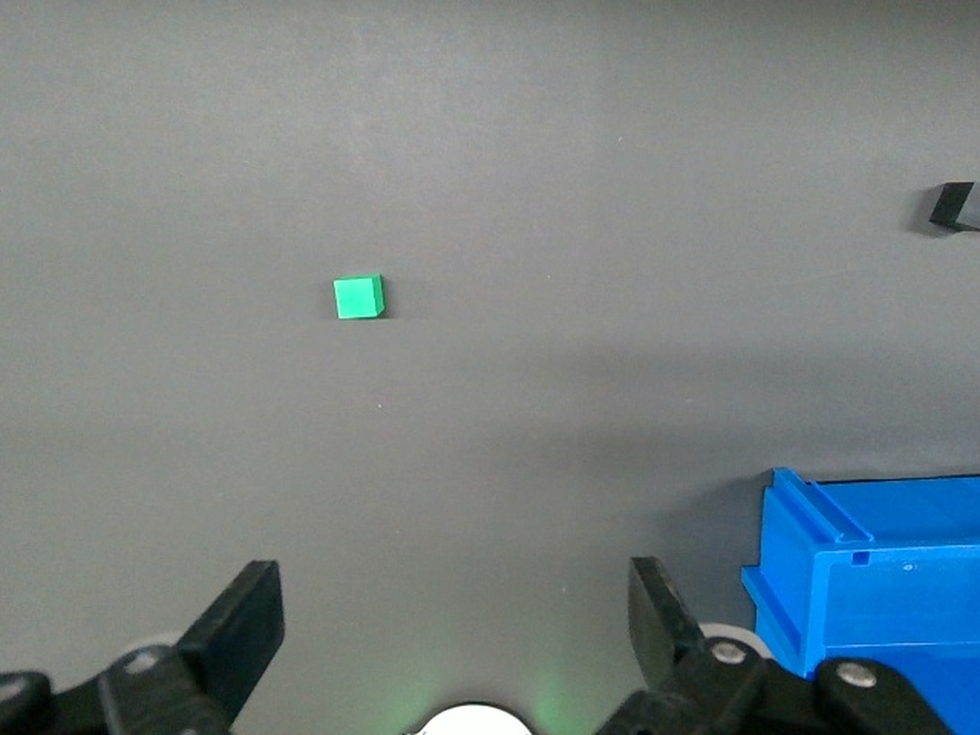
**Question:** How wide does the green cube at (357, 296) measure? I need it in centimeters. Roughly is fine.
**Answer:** 4 cm

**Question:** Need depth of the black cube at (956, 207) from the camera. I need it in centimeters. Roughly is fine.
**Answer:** 51 cm

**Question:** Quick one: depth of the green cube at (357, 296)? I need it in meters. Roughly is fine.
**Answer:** 0.54 m

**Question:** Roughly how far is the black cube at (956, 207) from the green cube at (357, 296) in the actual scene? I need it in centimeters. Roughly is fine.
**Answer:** 53 cm

